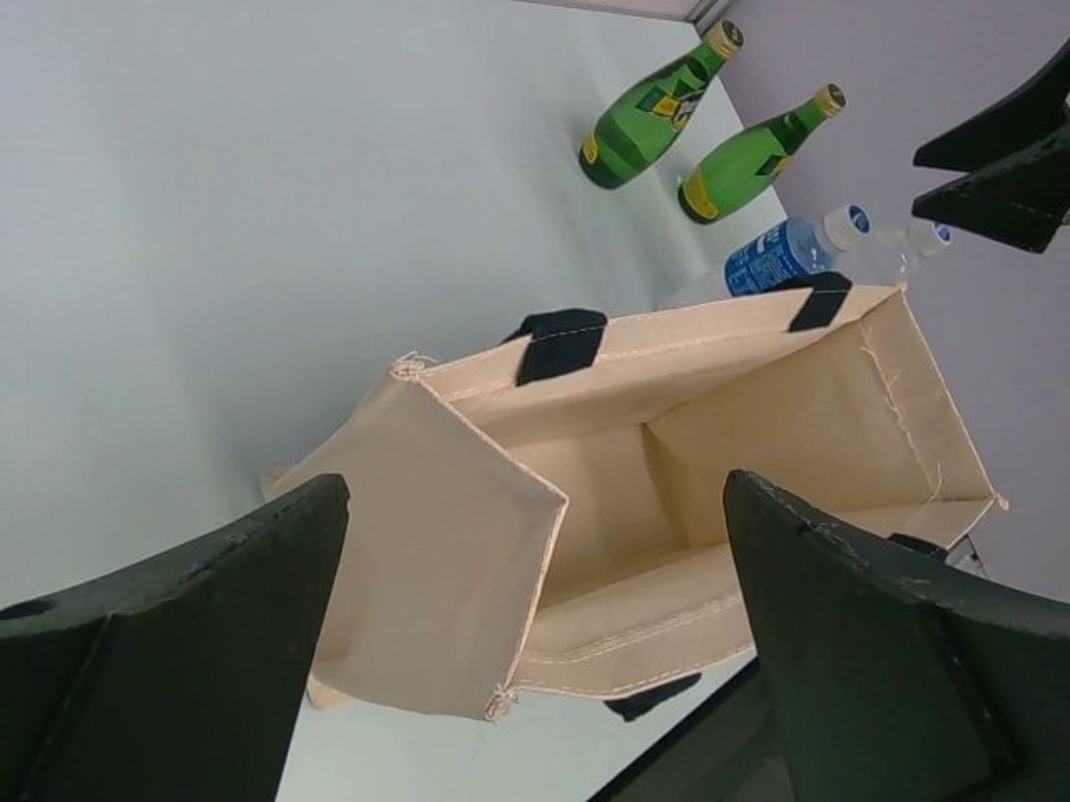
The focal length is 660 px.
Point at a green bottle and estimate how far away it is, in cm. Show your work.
Position in the image: (637, 129)
Opposite edges: (642, 82), (684, 124)
Apparent size = √((684 − 642)² + (124 − 82)²) = 59 px
Physical size ≈ 5.4 cm
Distance = focal length × physical size / apparent size = 660 × 5.4 / 59 = 60.4 cm
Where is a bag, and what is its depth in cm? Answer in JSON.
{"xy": [537, 542], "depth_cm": 22.5}
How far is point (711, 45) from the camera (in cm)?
53.5
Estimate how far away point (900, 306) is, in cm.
40.1
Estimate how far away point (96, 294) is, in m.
0.398
